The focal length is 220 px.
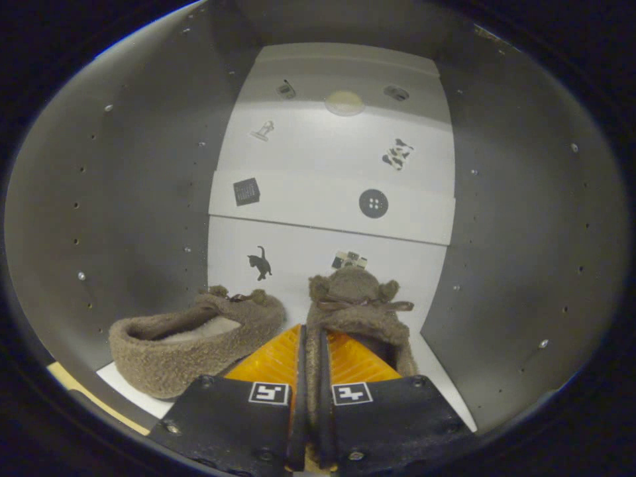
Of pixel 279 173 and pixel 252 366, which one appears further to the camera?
pixel 279 173

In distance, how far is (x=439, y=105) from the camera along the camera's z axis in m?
0.24

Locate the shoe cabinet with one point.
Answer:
[112,218]

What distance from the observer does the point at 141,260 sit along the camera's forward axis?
165 mm

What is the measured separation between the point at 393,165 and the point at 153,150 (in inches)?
10.93

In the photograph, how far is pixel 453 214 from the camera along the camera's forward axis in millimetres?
246

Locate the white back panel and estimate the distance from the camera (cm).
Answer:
(330, 199), 26.2 cm

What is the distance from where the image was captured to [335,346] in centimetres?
11.3

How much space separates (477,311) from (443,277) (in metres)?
0.09

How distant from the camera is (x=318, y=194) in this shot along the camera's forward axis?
26.3 cm

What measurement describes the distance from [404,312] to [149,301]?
316 millimetres

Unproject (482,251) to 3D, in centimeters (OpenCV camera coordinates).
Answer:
(16.9, 1.3, 17.5)

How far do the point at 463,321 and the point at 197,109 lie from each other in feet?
1.38

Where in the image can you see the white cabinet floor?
(443, 380)

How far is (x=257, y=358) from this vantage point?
9.5 centimetres

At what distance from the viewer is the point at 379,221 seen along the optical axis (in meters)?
0.26

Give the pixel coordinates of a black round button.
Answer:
(373, 203)

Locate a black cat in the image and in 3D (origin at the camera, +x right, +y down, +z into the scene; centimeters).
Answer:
(260, 264), at (-7.6, 3.8, 27.6)

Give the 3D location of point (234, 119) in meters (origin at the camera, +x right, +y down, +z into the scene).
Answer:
(-0.126, -0.213, 0.269)

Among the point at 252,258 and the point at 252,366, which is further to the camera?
the point at 252,258

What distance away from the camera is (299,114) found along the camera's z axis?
0.26 meters

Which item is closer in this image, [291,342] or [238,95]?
[291,342]

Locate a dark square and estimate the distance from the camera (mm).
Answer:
(246, 191), 271 mm
